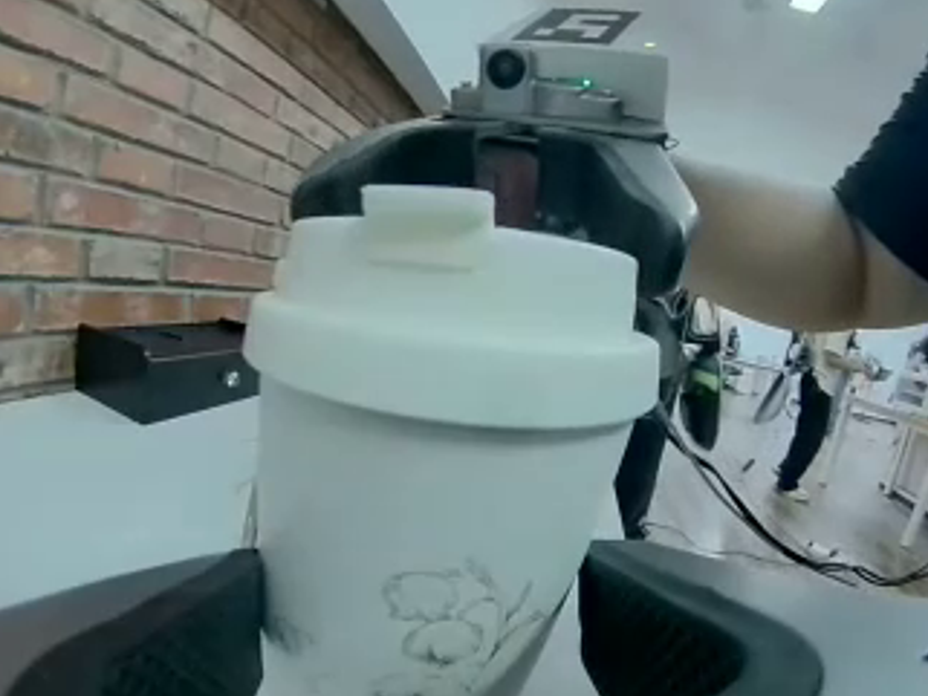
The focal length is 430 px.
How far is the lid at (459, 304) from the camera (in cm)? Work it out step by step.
True span ≈ 2.8 cm
Edges: (443, 419), (476, 190)
Span in pixels = √((476 − 443)² + (419 − 190)²) = 231 px
Depth = focal length × true span ÷ span in pixels = 430 × 2.8 ÷ 231 = 5.2 cm
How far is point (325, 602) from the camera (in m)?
0.064
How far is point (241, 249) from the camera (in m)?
0.667
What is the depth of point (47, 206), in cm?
36.5
